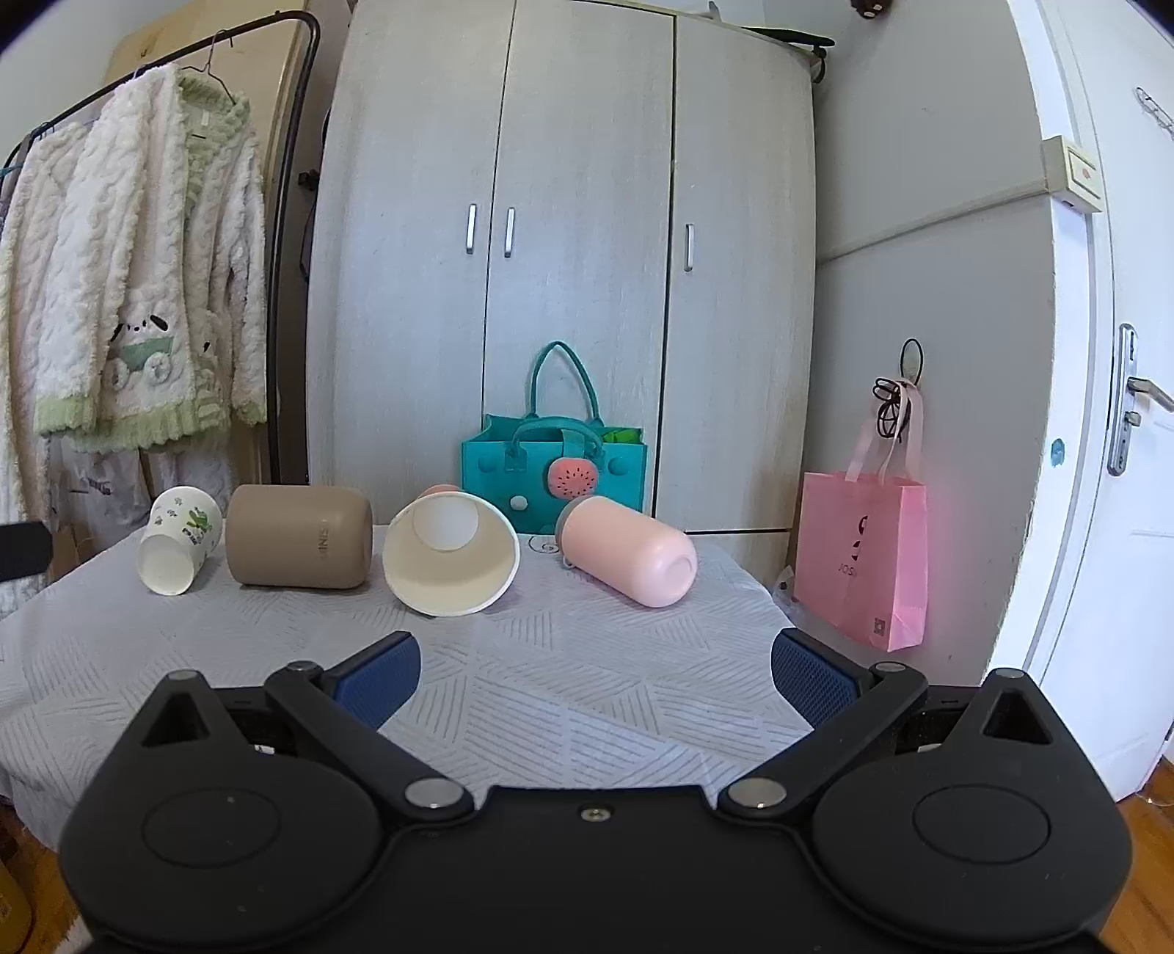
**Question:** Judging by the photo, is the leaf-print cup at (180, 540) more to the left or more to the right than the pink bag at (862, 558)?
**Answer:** left

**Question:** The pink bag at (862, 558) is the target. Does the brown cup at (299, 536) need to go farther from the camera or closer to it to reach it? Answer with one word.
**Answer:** farther

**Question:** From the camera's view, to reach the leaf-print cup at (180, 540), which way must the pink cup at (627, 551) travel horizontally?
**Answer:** left

